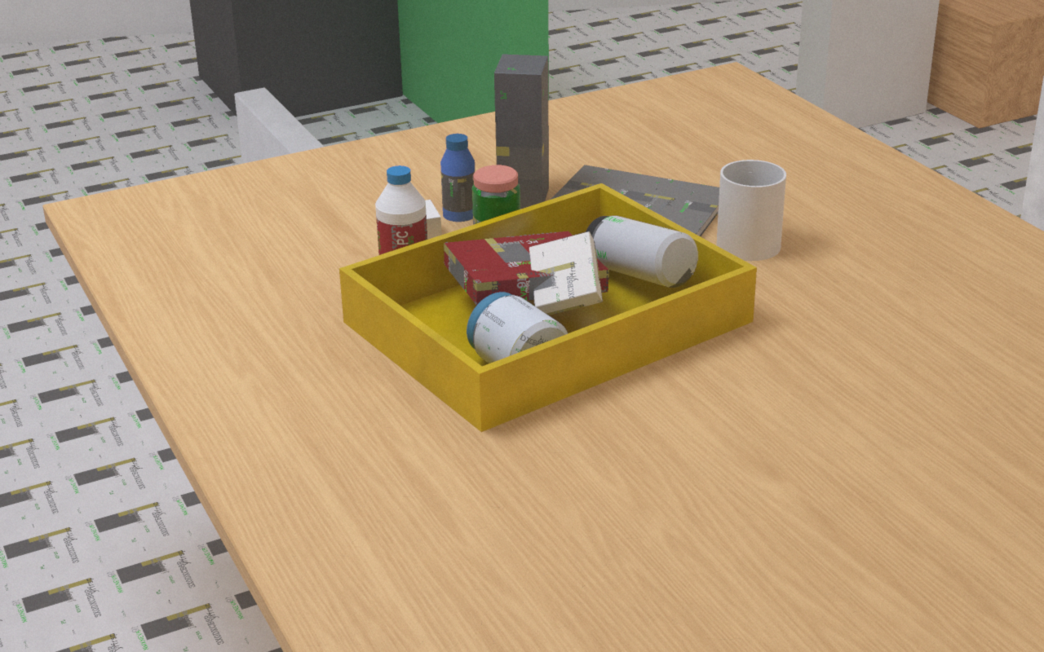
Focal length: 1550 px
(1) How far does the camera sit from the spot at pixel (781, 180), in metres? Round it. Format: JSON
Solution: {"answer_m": 2.0}
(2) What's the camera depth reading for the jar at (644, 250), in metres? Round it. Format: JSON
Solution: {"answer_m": 1.9}
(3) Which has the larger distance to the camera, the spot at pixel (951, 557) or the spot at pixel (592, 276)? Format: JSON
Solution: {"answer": "spot at pixel (592, 276)"}
